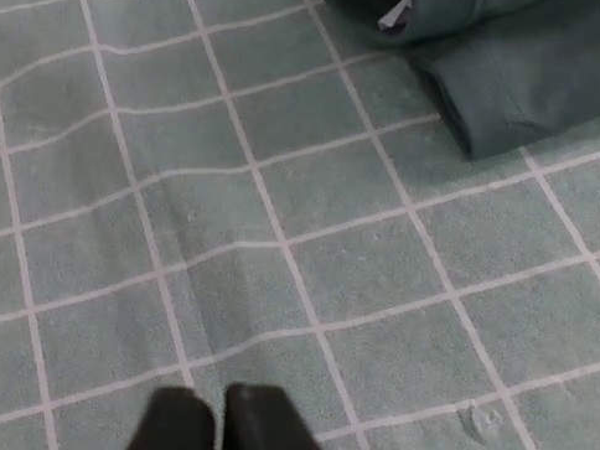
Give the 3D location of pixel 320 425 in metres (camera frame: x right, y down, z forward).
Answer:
(0.006, 0.062, 0.353)

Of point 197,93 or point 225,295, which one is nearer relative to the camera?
point 225,295

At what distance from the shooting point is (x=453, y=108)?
41.1 cm

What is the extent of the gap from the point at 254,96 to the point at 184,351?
121 mm

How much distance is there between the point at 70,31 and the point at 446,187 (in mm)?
176

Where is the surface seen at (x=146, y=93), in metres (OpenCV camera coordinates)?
(-0.062, -0.053, 0.449)

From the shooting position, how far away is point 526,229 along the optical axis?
0.40 metres

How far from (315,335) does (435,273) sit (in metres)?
0.05

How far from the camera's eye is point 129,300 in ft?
1.27

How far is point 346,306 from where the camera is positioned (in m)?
0.38

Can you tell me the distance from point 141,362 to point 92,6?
0.600 feet

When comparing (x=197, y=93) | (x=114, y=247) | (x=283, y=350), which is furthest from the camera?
(x=197, y=93)

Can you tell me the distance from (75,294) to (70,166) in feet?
0.20

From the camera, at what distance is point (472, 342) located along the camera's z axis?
1.218 feet

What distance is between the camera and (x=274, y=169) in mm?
422

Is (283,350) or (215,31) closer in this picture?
(283,350)

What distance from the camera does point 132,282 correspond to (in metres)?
0.39

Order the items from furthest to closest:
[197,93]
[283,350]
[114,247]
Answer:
[197,93] → [114,247] → [283,350]

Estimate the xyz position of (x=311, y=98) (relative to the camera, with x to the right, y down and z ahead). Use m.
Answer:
(0.005, -0.050, 0.443)

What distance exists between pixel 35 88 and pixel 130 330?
0.420ft

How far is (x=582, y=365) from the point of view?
0.36 metres

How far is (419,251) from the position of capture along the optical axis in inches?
15.53

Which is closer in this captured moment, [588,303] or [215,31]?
[588,303]
